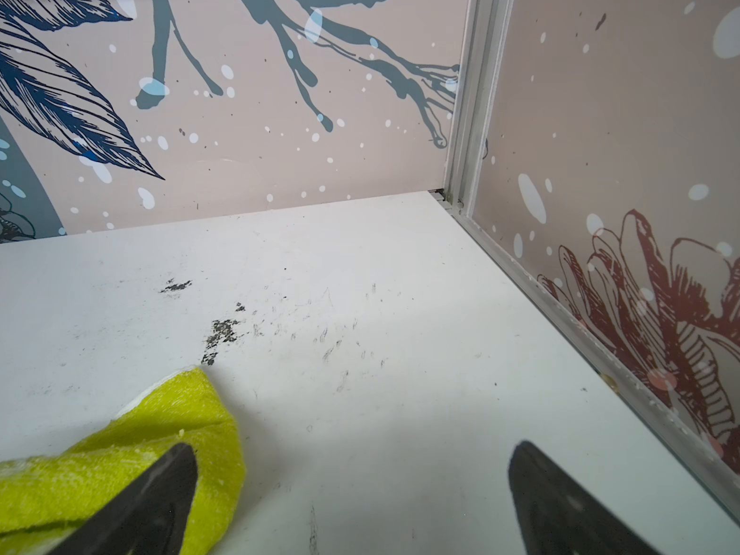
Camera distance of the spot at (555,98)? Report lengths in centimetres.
32.9 cm.
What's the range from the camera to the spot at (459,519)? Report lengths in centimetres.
17.6 cm.
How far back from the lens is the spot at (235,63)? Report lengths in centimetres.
37.4 cm.
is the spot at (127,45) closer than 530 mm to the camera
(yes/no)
Yes.
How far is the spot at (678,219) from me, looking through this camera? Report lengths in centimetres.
24.1 cm.
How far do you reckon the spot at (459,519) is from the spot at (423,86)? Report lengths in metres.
0.453 m.
